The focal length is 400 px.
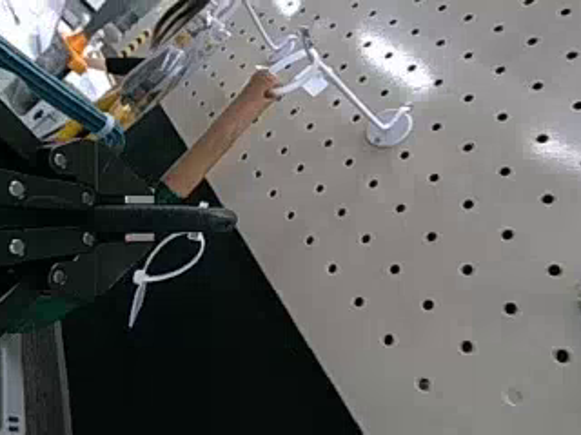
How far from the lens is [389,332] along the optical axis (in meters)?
0.223

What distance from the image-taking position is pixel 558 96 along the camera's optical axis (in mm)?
233

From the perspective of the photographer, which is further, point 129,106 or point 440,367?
point 129,106

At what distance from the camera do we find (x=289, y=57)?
237mm

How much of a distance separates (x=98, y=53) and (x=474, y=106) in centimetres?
43.6

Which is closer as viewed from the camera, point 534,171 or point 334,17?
point 534,171

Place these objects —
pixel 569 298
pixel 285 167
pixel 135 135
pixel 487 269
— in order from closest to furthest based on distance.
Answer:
1. pixel 569 298
2. pixel 487 269
3. pixel 285 167
4. pixel 135 135

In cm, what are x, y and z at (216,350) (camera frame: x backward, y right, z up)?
(-29.2, -5.3, -9.8)

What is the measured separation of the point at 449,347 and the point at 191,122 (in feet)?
1.112

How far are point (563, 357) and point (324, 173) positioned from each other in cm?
19.0

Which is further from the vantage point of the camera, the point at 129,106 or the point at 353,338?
the point at 129,106

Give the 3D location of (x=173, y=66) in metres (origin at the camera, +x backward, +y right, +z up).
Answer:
(-0.352, -0.103, 0.134)

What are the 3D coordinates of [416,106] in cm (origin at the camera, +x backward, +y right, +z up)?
(-28.5, 9.3, 8.2)

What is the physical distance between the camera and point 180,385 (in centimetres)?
29.3

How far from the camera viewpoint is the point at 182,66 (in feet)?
1.148

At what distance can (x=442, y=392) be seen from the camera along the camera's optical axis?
0.642ft

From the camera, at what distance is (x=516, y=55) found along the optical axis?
10.28 inches

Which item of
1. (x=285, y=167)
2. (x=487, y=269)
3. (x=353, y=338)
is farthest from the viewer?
(x=285, y=167)

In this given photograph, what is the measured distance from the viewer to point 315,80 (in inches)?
9.57

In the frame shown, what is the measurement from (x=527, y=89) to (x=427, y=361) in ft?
0.602

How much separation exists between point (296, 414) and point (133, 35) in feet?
1.547

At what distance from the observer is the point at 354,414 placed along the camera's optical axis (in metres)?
0.213

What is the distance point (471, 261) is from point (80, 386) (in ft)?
1.105
